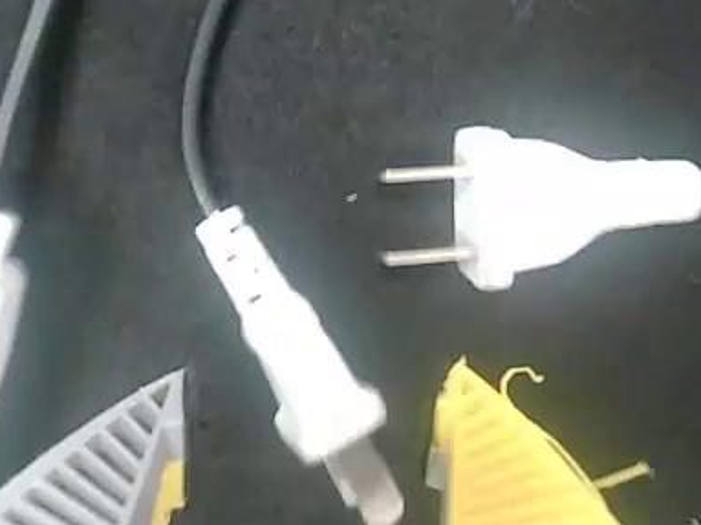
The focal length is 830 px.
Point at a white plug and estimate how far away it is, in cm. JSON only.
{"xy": [531, 200], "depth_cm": 11.9}
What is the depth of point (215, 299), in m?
0.126
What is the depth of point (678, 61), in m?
0.125
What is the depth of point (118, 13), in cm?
11.4
